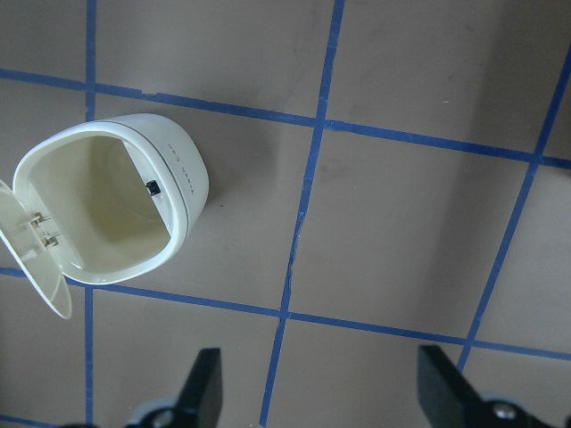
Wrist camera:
Find the gripper displacement, left-right and up-down in the camera view, that aligns it with the lid at (36, 259).

Just 20.9 centimeters left and 0.8 centimeters up.

How far should the end effector advance along its axis to be level with the lid at (36, 259)?

Approx. 16.3 centimeters.

